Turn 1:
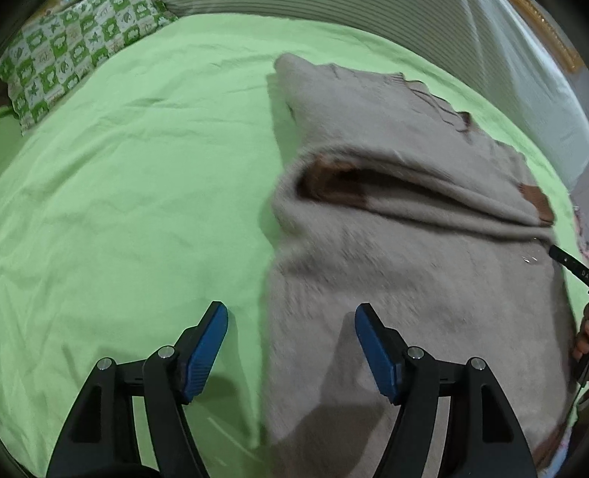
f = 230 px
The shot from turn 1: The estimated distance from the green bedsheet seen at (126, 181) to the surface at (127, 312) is 3.8 inches.
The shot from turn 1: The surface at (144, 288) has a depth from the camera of 4.4 inches.
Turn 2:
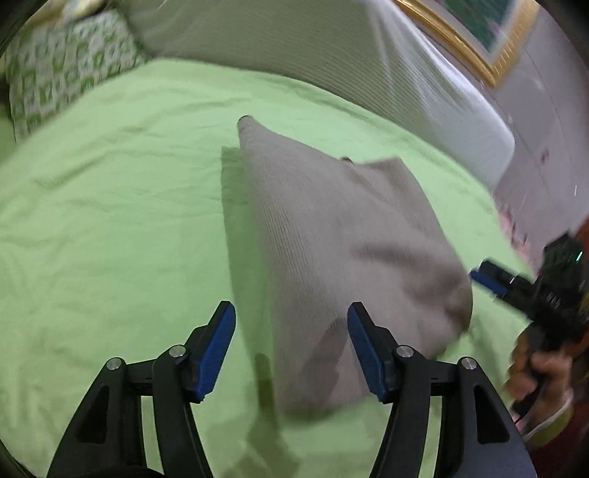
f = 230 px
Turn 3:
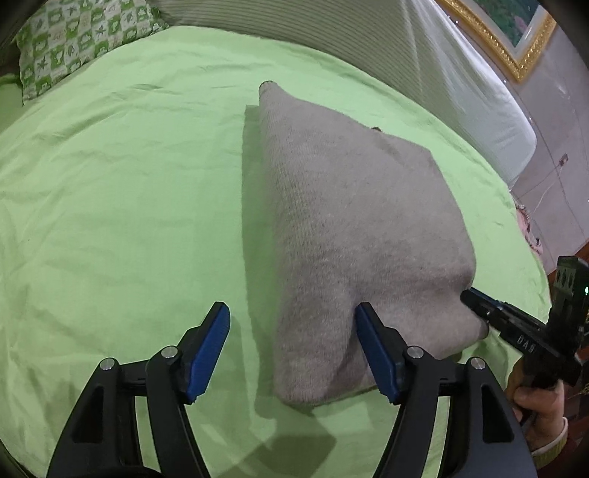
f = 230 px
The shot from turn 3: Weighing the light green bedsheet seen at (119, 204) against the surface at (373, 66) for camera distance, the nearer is the light green bedsheet seen at (119, 204).
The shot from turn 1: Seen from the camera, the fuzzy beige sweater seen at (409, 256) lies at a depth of 5.3 inches.
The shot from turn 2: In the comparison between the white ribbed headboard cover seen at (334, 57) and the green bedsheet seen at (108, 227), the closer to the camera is the green bedsheet.
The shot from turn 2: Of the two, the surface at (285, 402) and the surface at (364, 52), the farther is the surface at (364, 52).
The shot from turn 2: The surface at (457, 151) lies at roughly 23.3 inches from the camera.
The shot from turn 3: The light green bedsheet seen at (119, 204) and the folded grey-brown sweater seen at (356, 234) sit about 6.6 inches from each other.
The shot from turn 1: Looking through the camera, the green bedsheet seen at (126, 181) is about 5.4 inches away.
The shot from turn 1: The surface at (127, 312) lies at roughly 4.0 inches from the camera.
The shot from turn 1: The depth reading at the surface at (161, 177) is 5.6 inches.
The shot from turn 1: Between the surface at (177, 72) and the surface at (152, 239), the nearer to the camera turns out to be the surface at (152, 239).
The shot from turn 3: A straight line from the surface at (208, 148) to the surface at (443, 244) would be 8.6 inches long.
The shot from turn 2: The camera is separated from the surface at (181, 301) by 6.1 inches.
